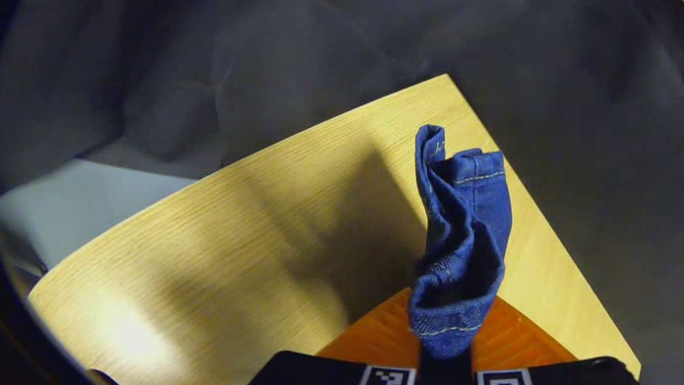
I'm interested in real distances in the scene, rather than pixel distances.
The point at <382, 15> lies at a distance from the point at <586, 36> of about 32.4 cm.
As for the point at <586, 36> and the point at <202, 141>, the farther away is the point at <202, 141>.
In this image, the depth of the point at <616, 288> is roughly 47.8 cm.
